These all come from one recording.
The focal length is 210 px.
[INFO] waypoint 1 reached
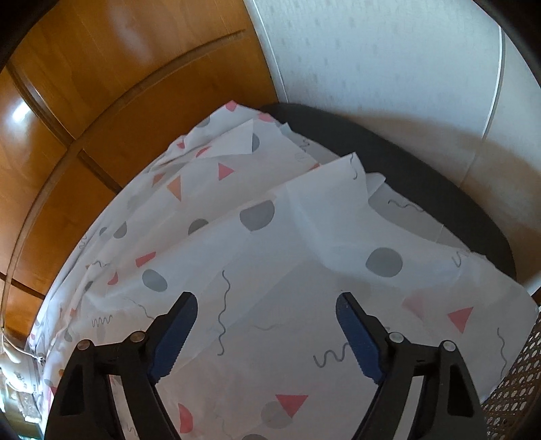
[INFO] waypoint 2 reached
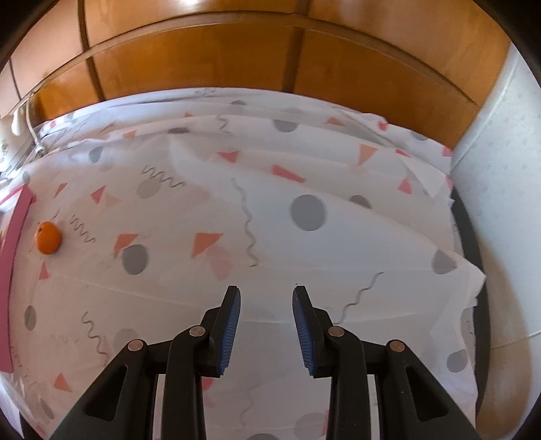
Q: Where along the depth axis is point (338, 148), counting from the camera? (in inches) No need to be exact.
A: Approx. 9 inches
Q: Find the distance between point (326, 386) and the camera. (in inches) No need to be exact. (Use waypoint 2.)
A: Approx. 5 inches
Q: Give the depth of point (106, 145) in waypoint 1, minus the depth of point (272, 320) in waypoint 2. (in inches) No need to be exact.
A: 4 inches
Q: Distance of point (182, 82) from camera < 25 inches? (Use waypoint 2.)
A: Yes
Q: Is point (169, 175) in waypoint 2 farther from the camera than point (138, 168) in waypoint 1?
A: No
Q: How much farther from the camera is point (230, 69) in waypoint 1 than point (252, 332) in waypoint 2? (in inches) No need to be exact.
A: 6 inches
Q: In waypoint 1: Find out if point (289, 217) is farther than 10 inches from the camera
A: No
